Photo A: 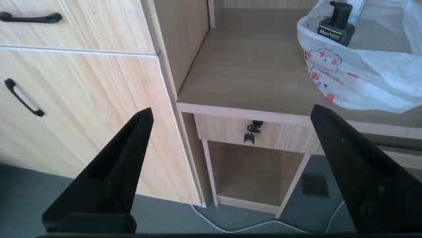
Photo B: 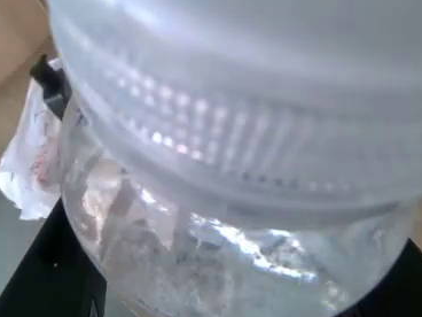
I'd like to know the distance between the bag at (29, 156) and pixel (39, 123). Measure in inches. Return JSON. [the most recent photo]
{"result_in": 2.6}
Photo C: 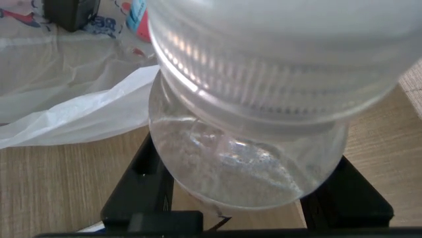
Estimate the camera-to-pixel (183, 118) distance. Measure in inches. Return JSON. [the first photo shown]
{"result_in": 20.1}
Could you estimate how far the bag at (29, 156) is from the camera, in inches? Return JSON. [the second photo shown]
{"result_in": 21.6}
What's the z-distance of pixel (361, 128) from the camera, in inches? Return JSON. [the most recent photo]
{"result_in": 12.0}
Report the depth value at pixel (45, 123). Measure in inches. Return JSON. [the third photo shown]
{"result_in": 8.0}
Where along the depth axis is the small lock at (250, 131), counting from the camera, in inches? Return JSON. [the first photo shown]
{"result_in": 18.5}
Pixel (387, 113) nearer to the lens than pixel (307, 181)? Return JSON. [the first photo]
{"result": true}
